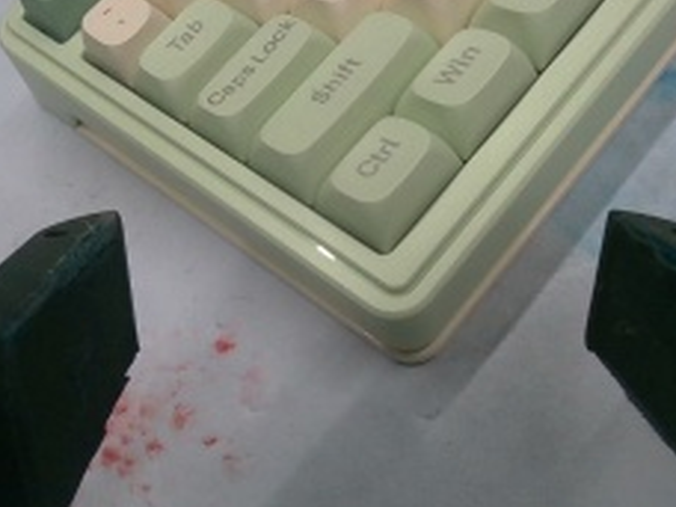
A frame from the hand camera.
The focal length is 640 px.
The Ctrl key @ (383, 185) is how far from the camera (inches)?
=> ~4.4 inches.
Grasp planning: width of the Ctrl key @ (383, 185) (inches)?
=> ~0.9 inches.
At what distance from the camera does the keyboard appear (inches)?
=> ~4.7 inches.
